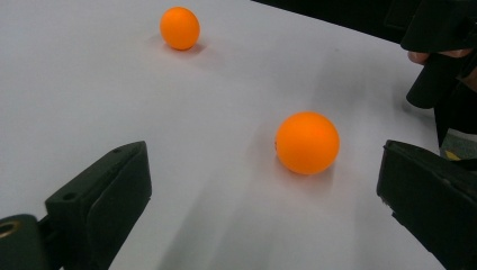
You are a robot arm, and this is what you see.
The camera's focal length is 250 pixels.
Input: Could you estimate how far the orange ball at pixel 307,143 is from the camera?
Output: 14.1 cm
Input: What width must the gripper clear to close on the orange ball at pixel 307,143?
Output: 3.8 cm
